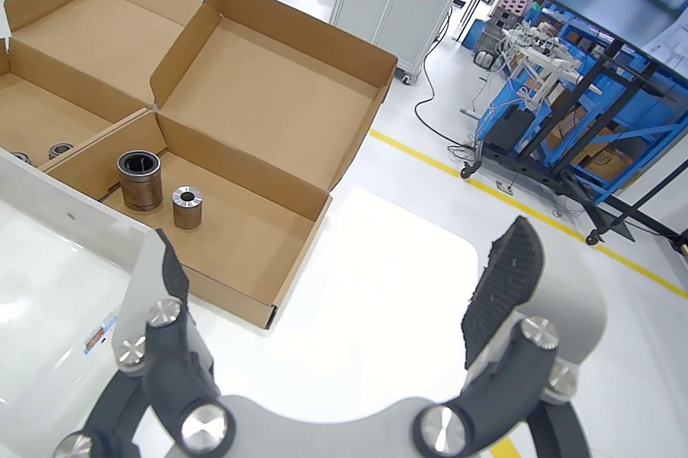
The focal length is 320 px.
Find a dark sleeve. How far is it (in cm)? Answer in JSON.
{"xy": [140, 178], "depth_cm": 40.0}
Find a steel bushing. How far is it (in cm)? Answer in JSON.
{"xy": [186, 206], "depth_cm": 41.4}
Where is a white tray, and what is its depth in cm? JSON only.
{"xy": [24, 248], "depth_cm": 36.0}
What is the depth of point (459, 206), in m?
1.751
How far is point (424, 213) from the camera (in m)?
1.620
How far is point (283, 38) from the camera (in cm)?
51.8
